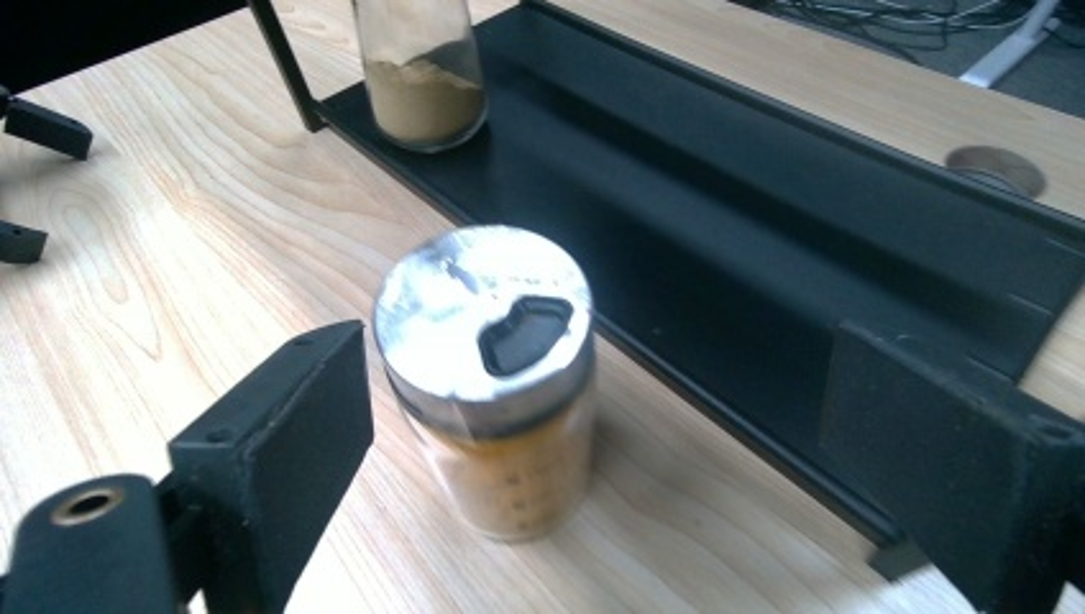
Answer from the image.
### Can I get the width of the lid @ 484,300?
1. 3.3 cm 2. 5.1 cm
2.

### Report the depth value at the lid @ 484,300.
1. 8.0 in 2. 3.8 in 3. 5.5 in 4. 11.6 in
3.

